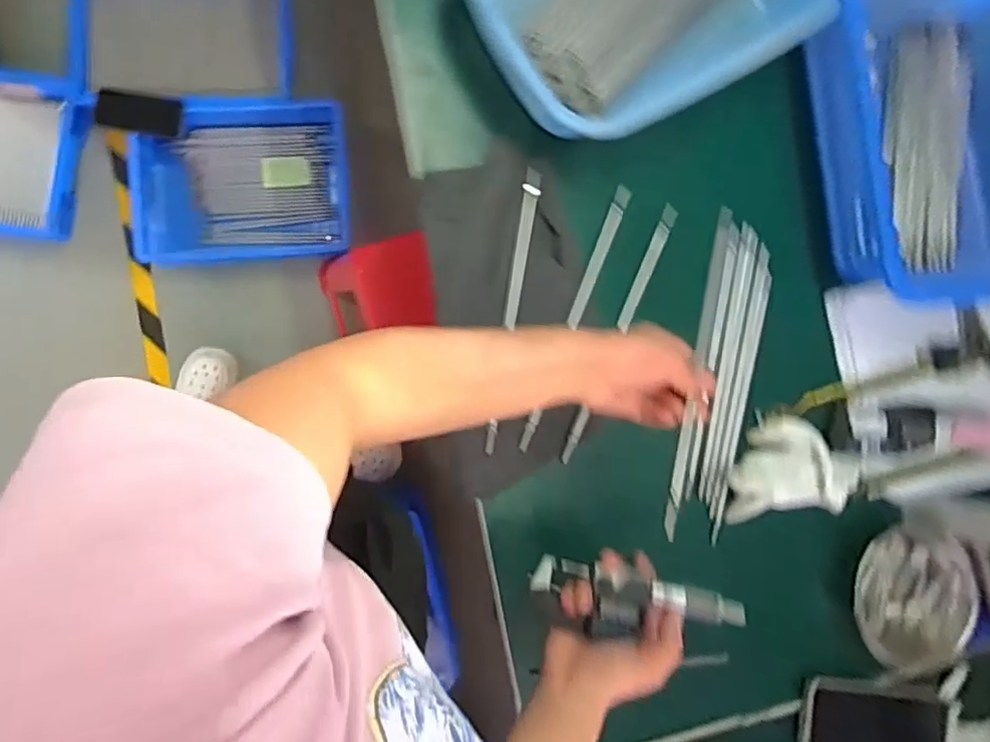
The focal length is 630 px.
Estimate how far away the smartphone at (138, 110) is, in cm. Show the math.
Opposite edges: (94, 106), (182, 120)
Physical size parallel to the image plane ≈ 17.9 cm
Apparent size = sqrt((182 - 94)^2 + (120 - 106)^2) = 89 px
Depth = focal length * physical size / apparent size = 630 * 17.9 / 89 = 126.7 cm
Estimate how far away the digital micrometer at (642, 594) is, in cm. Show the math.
Opposite edges: (530, 591), (745, 620)
Physical size parallel to the image plane ≈ 16.9 cm
Apparent size = sqrt((745 - 530)^2 + (620 - 591)^2) = 217 px
Depth = focal length * physical size / apparent size = 630 * 16.9 / 217 = 49.1 cm
